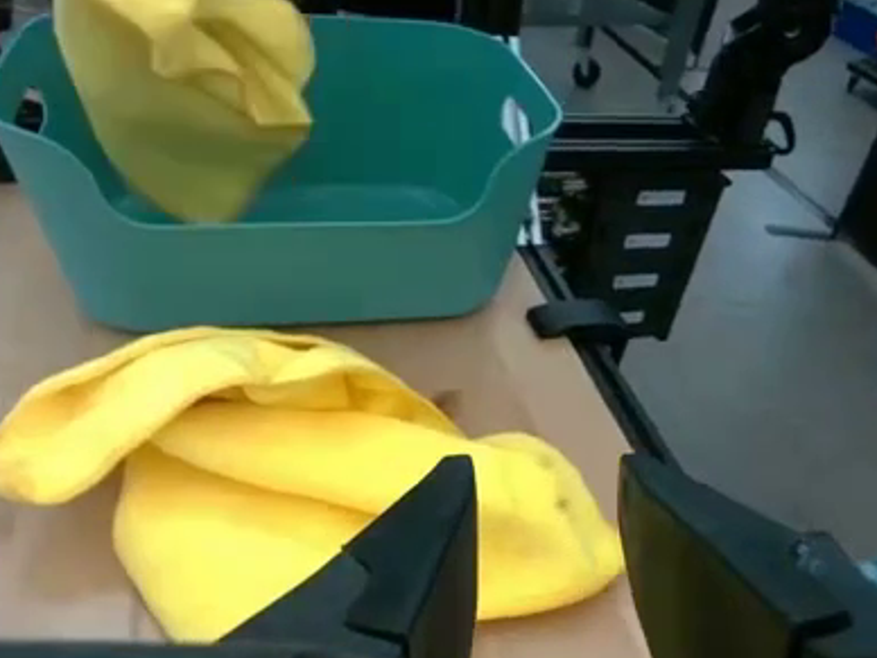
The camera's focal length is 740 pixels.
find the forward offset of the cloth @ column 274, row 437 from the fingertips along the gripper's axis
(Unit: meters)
0.168 meters from the fingertips.

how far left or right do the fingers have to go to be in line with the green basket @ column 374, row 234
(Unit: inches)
About 2.5 inches to the left.

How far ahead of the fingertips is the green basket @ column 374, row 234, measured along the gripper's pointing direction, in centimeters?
About 26.5 centimeters, forward only.

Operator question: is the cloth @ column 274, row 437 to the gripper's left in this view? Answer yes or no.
yes

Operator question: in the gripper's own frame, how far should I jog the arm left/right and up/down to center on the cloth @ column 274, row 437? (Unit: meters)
Move 0.092 meters to the left and 0.068 meters down.

